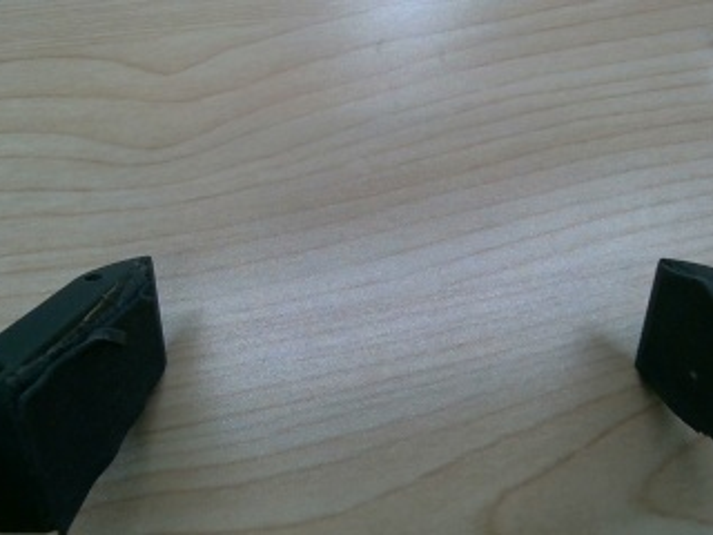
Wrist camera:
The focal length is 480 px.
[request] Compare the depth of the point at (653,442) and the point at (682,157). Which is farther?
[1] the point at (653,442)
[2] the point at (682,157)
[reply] 2
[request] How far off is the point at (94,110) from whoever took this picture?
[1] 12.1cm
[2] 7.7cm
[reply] 1
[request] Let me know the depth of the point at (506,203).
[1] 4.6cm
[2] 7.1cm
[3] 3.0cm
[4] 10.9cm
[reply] 4
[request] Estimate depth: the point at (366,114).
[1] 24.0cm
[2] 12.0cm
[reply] 2
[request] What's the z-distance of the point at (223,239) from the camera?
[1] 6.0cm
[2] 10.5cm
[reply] 2
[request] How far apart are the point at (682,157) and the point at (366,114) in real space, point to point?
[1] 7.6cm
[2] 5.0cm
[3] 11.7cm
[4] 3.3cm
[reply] 1
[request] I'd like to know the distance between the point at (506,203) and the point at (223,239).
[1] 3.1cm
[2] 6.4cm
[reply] 2
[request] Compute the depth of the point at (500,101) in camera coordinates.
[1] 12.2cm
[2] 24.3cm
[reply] 1
